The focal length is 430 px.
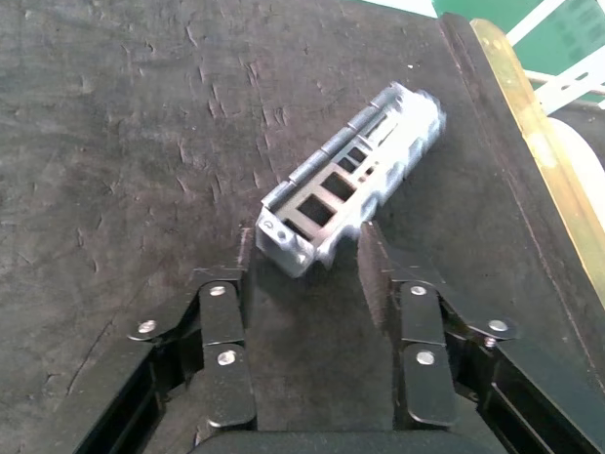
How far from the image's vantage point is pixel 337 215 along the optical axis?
0.17m

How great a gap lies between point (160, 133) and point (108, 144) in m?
0.02

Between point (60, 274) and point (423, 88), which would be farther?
point (423, 88)

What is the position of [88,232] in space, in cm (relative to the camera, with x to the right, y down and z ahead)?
(-7.3, 0.2, 14.1)

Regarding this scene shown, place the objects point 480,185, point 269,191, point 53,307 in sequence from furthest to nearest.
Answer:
point 480,185
point 269,191
point 53,307

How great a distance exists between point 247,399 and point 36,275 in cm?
9.0

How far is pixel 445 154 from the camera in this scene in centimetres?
24.4

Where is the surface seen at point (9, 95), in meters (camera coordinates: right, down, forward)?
(-0.103, -0.046, 0.144)

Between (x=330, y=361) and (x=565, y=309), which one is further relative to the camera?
(x=565, y=309)

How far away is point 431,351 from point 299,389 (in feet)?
0.26

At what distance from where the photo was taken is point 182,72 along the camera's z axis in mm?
181

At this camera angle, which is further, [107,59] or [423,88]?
[423,88]

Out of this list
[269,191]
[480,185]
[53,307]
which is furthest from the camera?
[480,185]

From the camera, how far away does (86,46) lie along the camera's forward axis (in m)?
0.16

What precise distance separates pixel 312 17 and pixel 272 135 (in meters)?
0.09

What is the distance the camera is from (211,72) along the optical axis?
18.7 centimetres

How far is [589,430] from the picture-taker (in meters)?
0.07

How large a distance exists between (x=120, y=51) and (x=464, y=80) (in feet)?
0.69

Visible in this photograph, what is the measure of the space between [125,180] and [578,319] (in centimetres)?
24.8

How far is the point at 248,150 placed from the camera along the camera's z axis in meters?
0.18

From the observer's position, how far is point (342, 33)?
0.24 meters

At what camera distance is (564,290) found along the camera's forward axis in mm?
247

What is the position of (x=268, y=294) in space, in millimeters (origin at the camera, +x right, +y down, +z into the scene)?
(-13, 26, 165)
